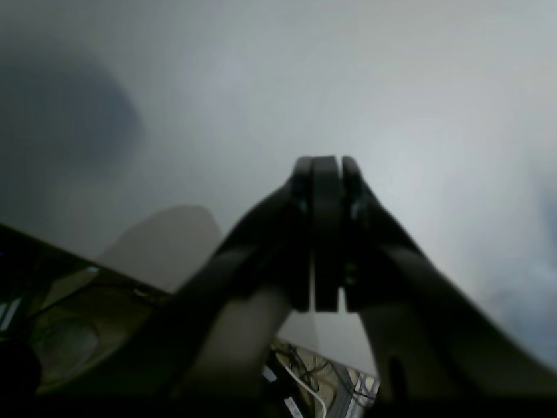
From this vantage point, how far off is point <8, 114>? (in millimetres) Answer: That's 189 mm.
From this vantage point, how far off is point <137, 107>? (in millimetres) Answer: That's 193 mm.
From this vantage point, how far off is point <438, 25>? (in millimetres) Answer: That's 208 mm.
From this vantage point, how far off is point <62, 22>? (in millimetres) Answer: That's 194 mm.
